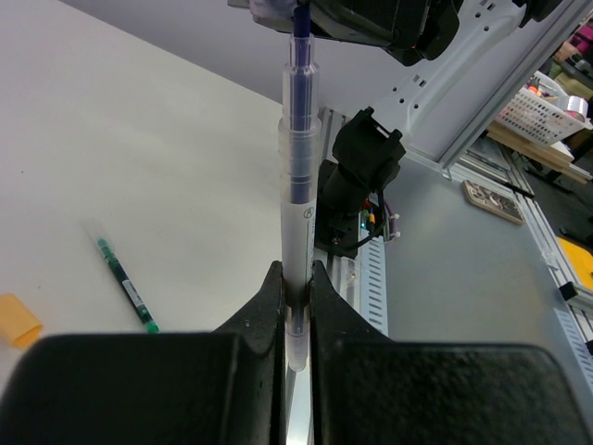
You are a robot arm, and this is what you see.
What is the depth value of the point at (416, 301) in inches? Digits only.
19.4
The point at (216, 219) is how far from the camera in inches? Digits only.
17.6
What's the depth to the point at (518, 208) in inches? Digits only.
31.7
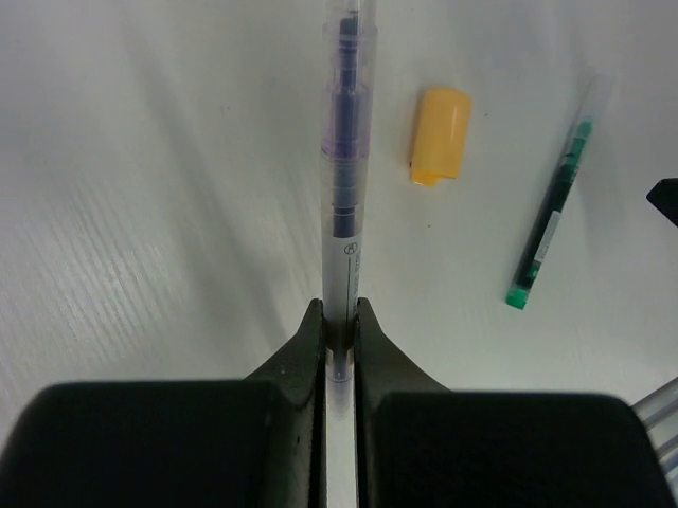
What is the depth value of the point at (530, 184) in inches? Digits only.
9.1
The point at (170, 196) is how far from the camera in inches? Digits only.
6.6
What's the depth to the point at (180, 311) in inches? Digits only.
6.9
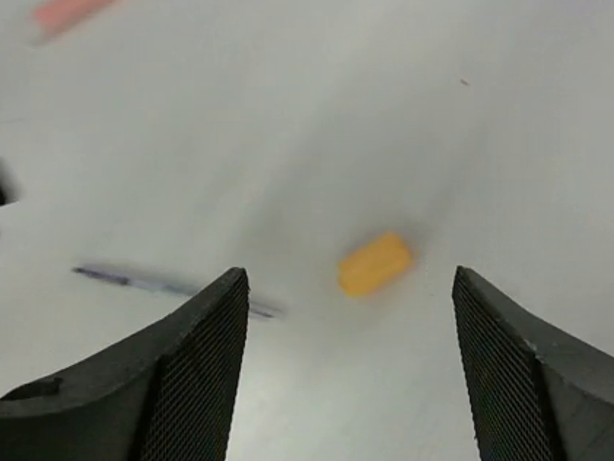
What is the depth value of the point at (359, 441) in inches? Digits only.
12.6
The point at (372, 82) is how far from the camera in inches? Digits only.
14.2
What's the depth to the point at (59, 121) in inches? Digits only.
16.4
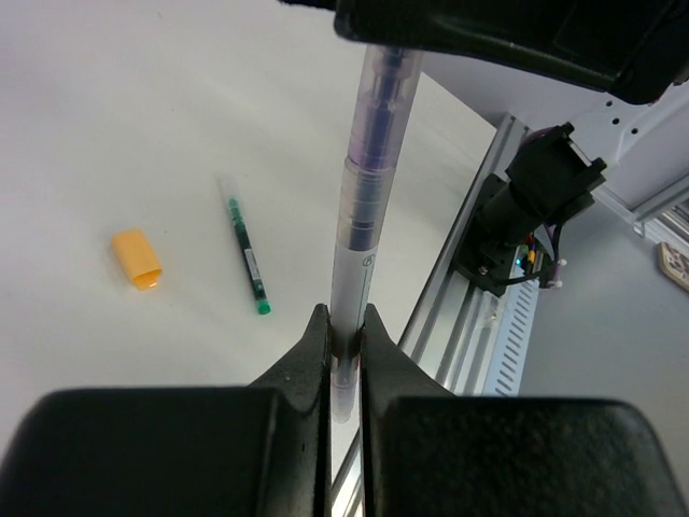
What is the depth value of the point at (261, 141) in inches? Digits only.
17.6
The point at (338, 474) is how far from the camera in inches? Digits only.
3.4
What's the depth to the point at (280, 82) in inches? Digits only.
20.1
